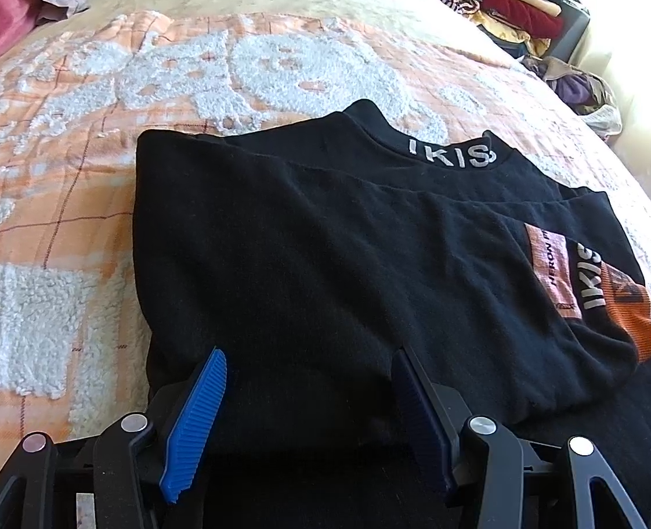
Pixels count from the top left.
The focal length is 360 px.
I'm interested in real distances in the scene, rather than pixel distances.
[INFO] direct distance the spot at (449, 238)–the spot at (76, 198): 21 cm
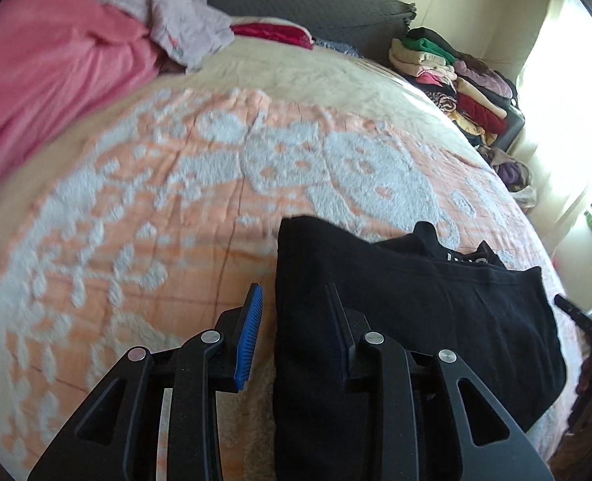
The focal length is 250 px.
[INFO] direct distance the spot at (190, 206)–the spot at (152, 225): 4 cm
